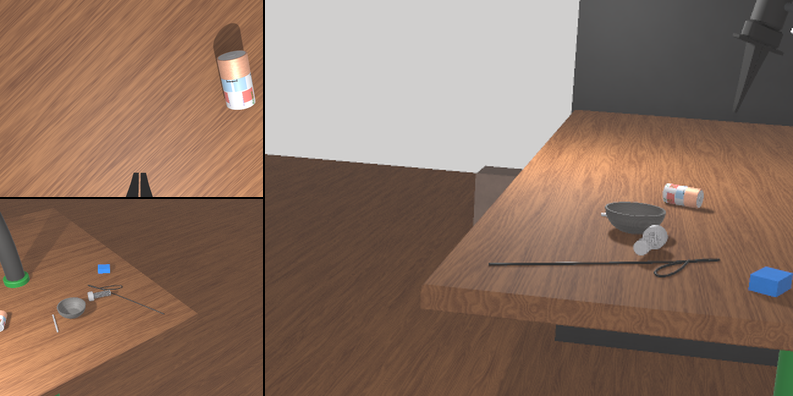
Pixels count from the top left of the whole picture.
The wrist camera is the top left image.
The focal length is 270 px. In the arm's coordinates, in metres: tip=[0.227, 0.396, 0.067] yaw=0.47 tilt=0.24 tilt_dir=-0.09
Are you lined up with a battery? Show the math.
Battery: pixel (236, 79)
Spot straight below the gripper: (113, 100)
Error right in the image ≈ 0.132 m
Error up in the image ≈ 0.027 m
Image right, in the arm's axes = (cos(yaw), sin(yaw)) = (cos(0.47), sin(0.47)) = (0.892, 0.453)
Image up, in the arm's axes = (-sin(yaw), cos(yaw)) = (-0.453, 0.892)
Move = error right × image right + error up × image up = 0.132 × (0.892, 0.453) + 0.027 × (-0.453, 0.892) = (0.106, 0.084) m
Target = tip + move = (0.227, 0.396) + (0.106, 0.084) = (0.333, 0.480) m
Distance to move = √(0.106² + 0.084²) = 0.135 m
Lined up (within 0.02 m)? 0.135 ≥ 0.02, so no
